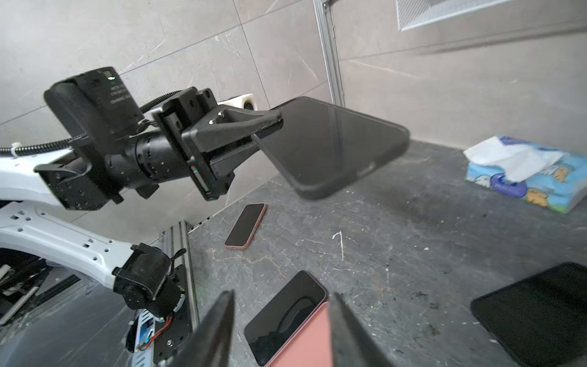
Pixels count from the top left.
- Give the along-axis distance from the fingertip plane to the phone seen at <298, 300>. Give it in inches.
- ~6.9 inches.
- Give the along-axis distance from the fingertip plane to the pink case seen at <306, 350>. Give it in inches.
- ~4.2 inches.
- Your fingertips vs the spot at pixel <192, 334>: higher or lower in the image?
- Higher.
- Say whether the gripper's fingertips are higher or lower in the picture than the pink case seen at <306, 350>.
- Higher.
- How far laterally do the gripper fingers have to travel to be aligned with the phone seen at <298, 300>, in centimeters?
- Right: 3.4 centimeters.
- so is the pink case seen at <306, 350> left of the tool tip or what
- No.
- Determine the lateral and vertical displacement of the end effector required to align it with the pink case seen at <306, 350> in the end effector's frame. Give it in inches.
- Right: 1.6 inches, down: 10.1 inches.
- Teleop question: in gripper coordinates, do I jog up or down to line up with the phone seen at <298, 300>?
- Down.
